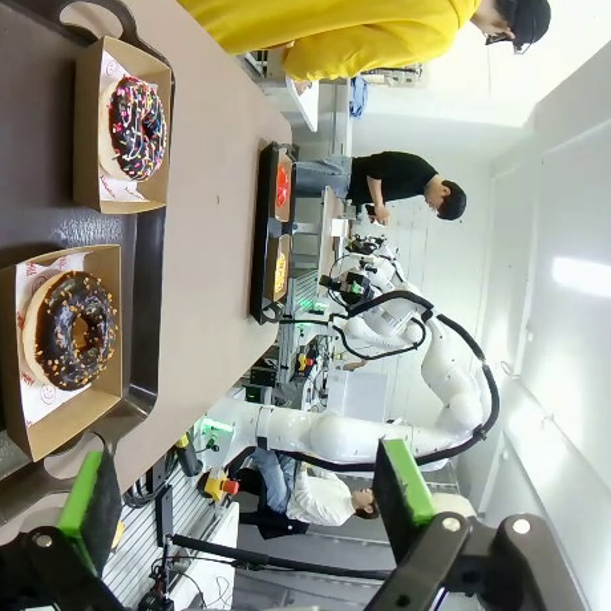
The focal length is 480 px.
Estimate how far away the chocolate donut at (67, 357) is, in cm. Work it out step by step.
True size: about 9.0 cm
Opposite edges: (69, 271), (69, 389)
Size in pixels = 389 - 271 = 118 px
Depth = focal length * true size / size in pixels = 480 * 9.0 / 118 = 36.6 cm
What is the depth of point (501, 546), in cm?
8.3
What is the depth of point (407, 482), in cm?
10.7
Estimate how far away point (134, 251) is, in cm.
49.3
